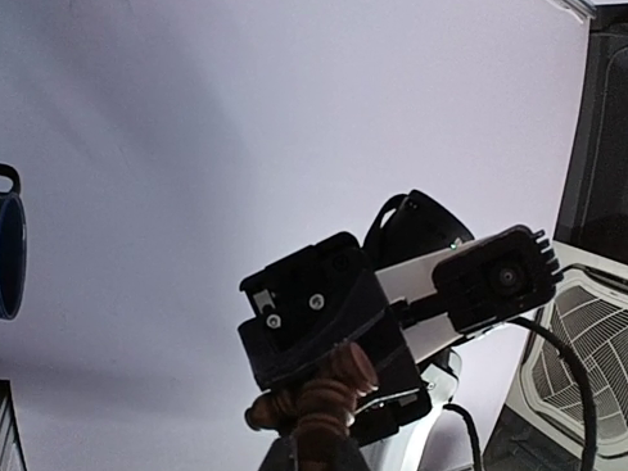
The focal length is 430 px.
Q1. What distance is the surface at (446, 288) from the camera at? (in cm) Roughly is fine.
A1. 18 centimeters

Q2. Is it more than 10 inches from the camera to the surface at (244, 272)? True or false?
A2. true

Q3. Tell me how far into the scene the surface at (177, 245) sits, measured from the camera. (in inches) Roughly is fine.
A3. 19 inches

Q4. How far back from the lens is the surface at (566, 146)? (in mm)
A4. 742 millimeters

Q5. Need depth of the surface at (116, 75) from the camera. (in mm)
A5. 416 millimeters

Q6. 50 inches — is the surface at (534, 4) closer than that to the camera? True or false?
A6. true

